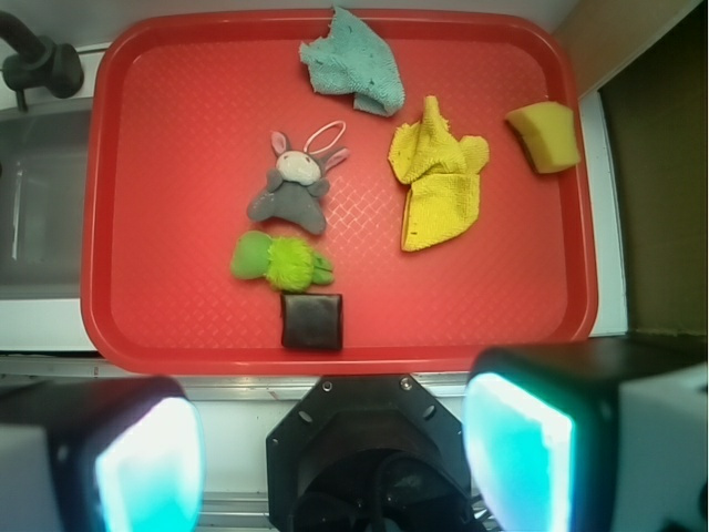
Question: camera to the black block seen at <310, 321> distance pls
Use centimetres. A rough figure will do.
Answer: That's 26 centimetres.

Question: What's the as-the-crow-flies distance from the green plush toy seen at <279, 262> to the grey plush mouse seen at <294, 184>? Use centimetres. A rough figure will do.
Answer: ~5 centimetres

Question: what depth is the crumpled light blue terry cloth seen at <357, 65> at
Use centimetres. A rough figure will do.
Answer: Estimated at 27 centimetres.

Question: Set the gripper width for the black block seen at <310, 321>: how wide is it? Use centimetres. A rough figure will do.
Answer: It's about 4 centimetres across.

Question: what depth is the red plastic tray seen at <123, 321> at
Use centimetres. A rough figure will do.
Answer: The depth is 27 centimetres.

